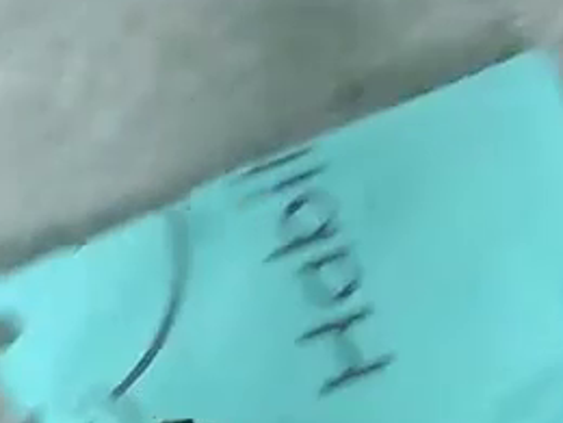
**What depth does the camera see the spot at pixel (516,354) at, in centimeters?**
The camera is 24.4 cm from the spot at pixel (516,354).

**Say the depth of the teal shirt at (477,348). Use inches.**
The depth is 9.6 in.

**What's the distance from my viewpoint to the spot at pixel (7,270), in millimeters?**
Depth: 260 mm.

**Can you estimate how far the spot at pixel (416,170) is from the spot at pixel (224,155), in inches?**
They're about 2.1 in apart.

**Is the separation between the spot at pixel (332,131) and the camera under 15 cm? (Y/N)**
N

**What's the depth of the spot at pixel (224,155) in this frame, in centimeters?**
That's 26.7 cm.

